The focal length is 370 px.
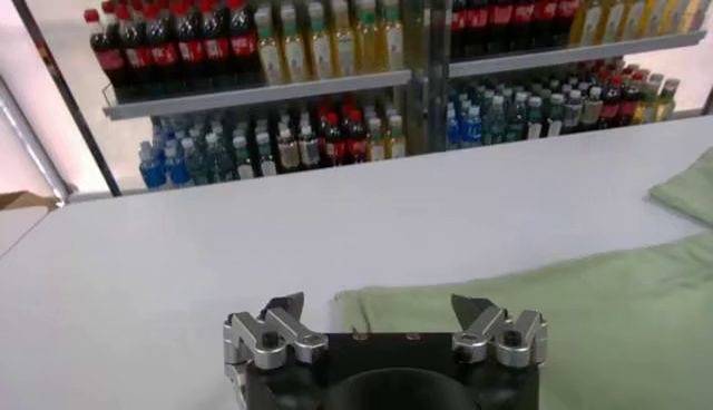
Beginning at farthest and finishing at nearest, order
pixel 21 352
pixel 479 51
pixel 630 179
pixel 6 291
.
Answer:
pixel 479 51
pixel 630 179
pixel 6 291
pixel 21 352

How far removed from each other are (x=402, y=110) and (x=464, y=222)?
91.7 cm

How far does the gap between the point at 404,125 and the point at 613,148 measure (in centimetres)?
81.2

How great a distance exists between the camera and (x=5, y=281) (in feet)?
1.105

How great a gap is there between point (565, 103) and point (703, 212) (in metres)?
1.038

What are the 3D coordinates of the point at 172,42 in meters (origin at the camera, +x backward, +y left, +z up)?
(-0.977, 0.495, 0.449)

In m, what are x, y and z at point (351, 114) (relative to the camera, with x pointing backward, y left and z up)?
(-1.164, 0.016, 0.305)

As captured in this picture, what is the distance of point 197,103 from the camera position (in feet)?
3.410

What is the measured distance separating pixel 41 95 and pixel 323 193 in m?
1.772

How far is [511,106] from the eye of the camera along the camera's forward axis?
1.216 metres

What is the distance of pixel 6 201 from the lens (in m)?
1.634

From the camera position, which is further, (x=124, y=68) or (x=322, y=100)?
(x=322, y=100)

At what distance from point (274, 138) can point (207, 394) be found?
1.044 meters

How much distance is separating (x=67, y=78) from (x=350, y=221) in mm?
1640

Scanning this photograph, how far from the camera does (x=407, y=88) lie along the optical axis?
112.7cm

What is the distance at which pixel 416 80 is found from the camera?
108.2 centimetres

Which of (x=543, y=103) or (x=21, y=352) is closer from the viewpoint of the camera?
(x=21, y=352)

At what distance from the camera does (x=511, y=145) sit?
479mm

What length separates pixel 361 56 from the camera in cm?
107.6

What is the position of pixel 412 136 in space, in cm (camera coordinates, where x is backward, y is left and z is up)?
(-119.8, -18.3, 24.2)

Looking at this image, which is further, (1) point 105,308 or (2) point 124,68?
(2) point 124,68

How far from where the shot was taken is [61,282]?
33.0cm

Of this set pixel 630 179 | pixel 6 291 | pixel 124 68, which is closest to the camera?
pixel 6 291
